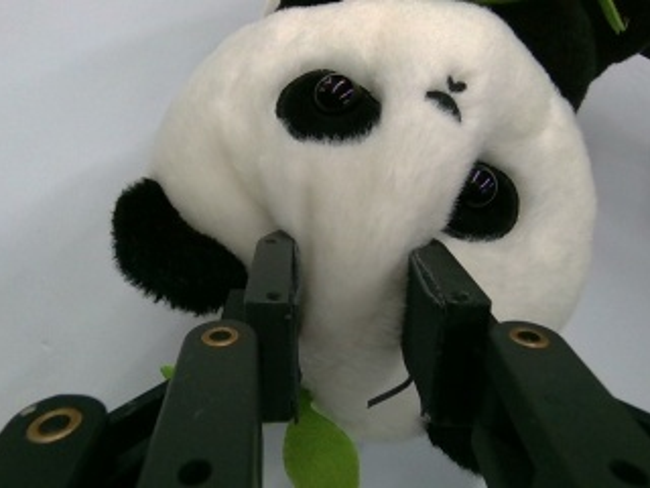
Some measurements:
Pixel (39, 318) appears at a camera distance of 15 cm.
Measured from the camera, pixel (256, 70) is 12 cm away.
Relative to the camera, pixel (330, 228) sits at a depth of 10 cm.
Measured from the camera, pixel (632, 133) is 35 cm away.
